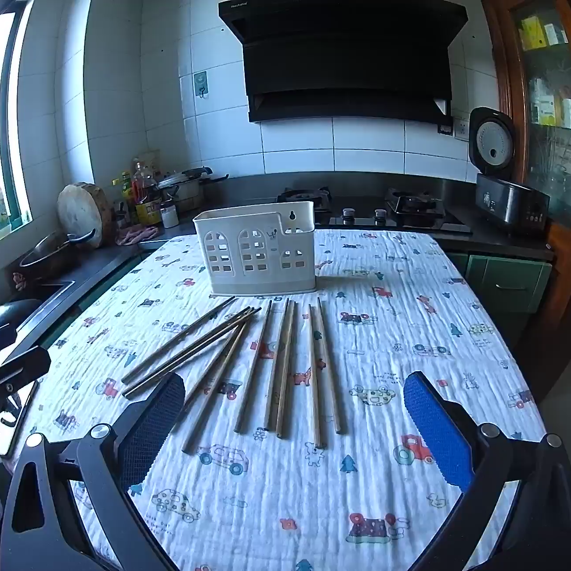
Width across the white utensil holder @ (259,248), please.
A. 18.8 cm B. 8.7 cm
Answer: A
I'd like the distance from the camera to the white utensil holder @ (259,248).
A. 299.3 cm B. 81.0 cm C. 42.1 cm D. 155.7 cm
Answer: C
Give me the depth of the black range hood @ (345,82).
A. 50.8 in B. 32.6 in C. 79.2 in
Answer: B
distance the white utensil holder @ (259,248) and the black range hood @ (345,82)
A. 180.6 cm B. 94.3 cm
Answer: B
